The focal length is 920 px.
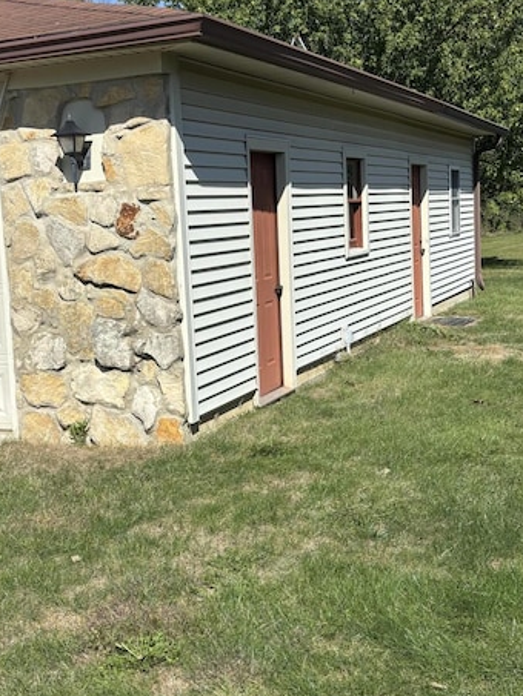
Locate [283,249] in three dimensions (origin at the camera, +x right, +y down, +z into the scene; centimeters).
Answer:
(20, -92, 858)

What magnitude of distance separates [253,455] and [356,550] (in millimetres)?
1884

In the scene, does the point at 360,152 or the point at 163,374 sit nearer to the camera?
the point at 163,374

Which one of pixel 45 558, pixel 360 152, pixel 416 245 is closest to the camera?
pixel 45 558

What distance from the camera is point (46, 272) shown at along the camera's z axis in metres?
6.78

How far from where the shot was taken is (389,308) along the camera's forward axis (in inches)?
483

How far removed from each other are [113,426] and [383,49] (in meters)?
15.2

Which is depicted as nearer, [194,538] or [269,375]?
[194,538]

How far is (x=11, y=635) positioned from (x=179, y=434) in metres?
2.98

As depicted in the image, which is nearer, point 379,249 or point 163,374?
point 163,374

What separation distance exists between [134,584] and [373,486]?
6.19ft

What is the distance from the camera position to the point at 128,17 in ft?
20.3

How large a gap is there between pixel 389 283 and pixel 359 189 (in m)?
1.67

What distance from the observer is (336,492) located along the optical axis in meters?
5.47

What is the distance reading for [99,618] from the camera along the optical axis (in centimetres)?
383

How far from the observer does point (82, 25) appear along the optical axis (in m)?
6.20

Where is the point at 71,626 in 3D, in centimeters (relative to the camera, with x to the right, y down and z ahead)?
(-79, 116, 379)

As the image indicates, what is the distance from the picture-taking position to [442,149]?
15.1 metres

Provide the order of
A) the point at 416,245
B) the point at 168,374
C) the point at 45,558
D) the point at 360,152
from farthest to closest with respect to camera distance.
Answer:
the point at 416,245 → the point at 360,152 → the point at 168,374 → the point at 45,558

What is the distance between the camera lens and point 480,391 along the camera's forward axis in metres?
8.31

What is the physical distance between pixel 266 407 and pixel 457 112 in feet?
24.9

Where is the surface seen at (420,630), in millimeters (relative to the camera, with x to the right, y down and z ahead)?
(614, 1096, 3606)

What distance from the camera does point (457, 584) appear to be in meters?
4.03
